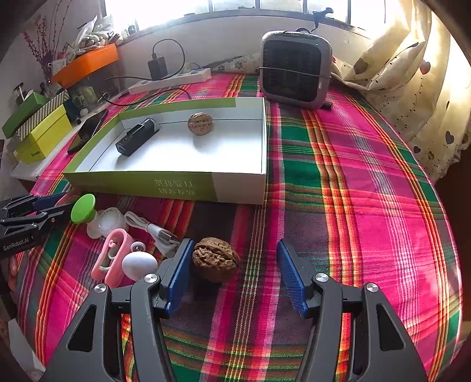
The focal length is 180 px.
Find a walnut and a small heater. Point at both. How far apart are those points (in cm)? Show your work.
Walnut: pixel (215, 259), depth ≈ 10.2 cm
Small heater: pixel (294, 70), depth ≈ 21.4 cm
Offset in the image plane ≈ 25.0 cm
Depth offset = 21.4 - 10.2 = 11.2 cm
Straight-line distance = √(offset in the image plane² + depth offset²) = √(25.0² + 11.2²) = 27.4 cm
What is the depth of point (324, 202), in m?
0.145
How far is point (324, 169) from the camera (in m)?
0.171
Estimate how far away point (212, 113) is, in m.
0.231
